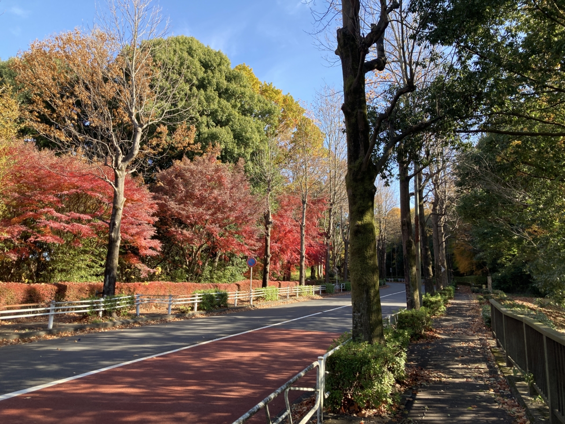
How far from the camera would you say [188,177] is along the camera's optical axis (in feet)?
81.7

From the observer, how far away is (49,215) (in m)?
18.2

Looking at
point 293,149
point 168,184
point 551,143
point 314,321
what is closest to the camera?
point 551,143

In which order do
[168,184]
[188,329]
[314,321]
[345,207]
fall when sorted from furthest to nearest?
[345,207], [168,184], [314,321], [188,329]

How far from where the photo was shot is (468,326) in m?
15.0

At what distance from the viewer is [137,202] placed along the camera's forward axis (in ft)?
66.8

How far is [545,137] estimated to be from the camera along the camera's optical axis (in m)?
10.7

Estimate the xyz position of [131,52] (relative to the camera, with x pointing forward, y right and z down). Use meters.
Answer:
(16.50, -6.50, -6.89)

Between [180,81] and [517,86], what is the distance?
13413mm

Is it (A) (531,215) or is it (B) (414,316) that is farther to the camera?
(A) (531,215)

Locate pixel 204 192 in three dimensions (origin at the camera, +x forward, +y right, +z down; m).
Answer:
(24.88, -5.06, -1.24)

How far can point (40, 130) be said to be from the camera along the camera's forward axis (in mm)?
17391

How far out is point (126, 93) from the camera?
15.7 m

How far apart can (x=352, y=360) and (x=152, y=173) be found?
2401 cm

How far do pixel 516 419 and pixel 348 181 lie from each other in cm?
445

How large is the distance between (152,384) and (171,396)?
81cm

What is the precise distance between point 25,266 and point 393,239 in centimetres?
6375

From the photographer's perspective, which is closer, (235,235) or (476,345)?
(476,345)

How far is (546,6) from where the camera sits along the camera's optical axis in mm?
8367

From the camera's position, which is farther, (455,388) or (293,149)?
(293,149)

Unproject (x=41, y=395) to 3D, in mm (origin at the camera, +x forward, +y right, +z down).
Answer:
(5949, -3740, 2847)

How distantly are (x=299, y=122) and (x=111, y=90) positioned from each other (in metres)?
17.2

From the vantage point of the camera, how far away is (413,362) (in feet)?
29.3
